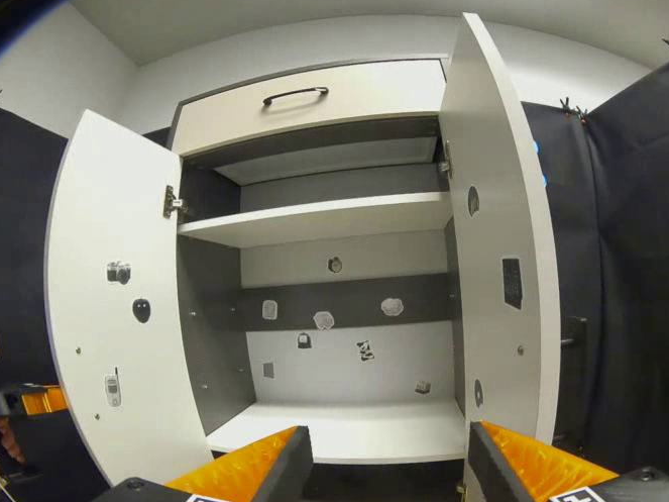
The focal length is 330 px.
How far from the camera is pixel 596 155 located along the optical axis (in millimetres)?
836

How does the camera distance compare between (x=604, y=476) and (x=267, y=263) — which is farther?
(x=267, y=263)

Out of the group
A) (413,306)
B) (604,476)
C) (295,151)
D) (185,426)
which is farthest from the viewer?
(413,306)

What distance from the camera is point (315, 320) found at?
0.76 metres

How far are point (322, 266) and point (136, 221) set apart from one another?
45.2cm

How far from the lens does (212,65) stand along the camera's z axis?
121.3 centimetres

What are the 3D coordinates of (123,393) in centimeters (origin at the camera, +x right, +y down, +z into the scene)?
(-30.0, 20.2, 33.0)

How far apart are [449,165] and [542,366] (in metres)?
0.35

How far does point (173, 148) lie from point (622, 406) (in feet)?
4.67

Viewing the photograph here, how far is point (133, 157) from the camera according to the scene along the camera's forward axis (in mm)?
410

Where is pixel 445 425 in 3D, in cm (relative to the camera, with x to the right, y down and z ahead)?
(20.4, 37.9, 50.7)

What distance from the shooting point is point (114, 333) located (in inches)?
13.79

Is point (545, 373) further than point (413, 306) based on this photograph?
No

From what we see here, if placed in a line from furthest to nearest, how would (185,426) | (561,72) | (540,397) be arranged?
(561,72), (185,426), (540,397)

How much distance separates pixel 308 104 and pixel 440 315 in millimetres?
579

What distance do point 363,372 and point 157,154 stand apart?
682 millimetres

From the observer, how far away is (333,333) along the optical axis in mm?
743

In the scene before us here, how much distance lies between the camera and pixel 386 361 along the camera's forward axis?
0.71 meters

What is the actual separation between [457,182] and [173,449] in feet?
2.05

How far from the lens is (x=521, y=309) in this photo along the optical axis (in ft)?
0.65

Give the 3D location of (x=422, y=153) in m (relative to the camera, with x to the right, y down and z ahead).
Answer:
(0.179, -0.241, 0.644)

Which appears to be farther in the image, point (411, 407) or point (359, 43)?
point (359, 43)

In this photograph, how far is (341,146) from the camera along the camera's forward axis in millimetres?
602
